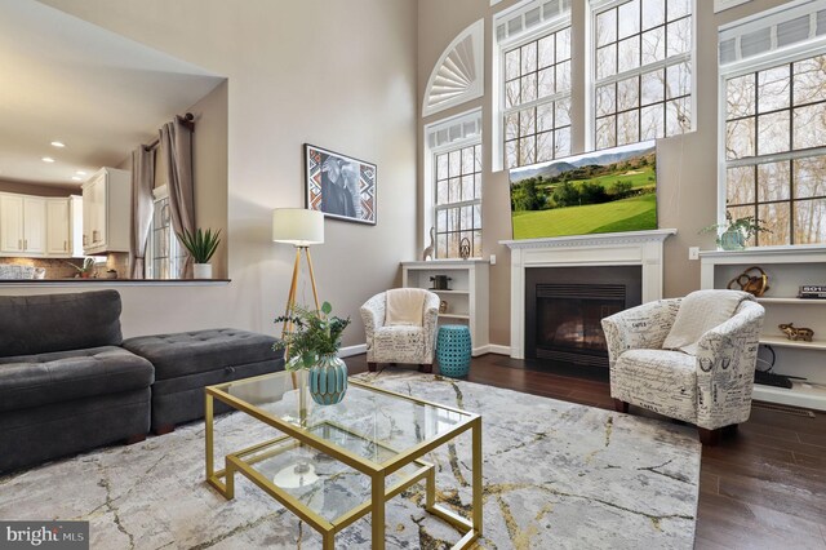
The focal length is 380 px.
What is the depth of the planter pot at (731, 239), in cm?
304.1
